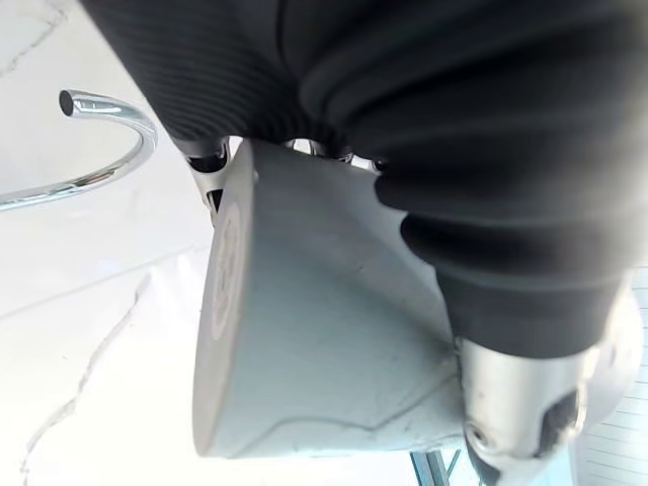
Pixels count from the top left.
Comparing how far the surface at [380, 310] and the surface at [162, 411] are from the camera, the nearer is the surface at [380, 310].
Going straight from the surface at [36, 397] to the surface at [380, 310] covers 54 centimetres.
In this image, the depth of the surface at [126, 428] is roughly 47 centimetres.
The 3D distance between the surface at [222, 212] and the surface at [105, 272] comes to 46 centimetres.
